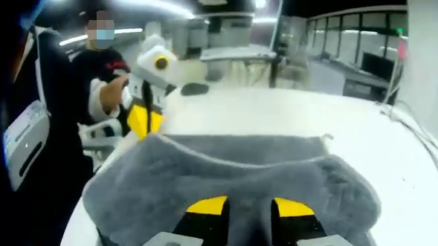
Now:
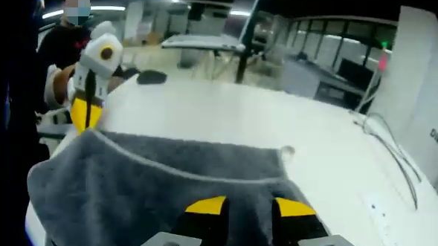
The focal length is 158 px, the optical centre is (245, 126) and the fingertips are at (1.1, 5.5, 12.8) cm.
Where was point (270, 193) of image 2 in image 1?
[321, 168]
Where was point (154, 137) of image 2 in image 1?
[212, 135]
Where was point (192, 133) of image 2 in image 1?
[244, 130]
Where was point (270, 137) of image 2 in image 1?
[309, 128]
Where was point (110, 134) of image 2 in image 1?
[172, 137]
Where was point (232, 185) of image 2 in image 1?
[288, 166]
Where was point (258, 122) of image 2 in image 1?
[299, 117]
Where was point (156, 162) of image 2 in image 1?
[215, 156]
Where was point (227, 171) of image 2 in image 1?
[281, 156]
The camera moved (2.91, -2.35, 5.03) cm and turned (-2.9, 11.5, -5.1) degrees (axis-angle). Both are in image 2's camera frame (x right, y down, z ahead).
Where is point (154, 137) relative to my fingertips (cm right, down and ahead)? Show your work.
Match in image 1: (212, 135)
Lens distortion: too large to triangulate
Depth ≈ 22.3 cm
Right of the camera ≈ -14.6 cm
Down from the camera ≈ 1.7 cm
Offset = (right, down, depth) - fingertips = (-14.6, 1.7, 22.3) - (1.1, 5.5, 12.8) = (-15.7, -3.8, 9.5) cm
Would the fingertips close on that exact spot? no
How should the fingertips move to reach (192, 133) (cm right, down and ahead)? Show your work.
Match in image 1: (244, 130)
Lens distortion: too large to triangulate
Depth ≈ 25.8 cm
Right of the camera ≈ -9.0 cm
Down from the camera ≈ 1.1 cm
Offset = (right, down, depth) - fingertips = (-9.0, 1.1, 25.8) - (1.1, 5.5, 12.8) = (-10.1, -4.4, 13.0) cm
Would the fingertips close on that exact spot? no
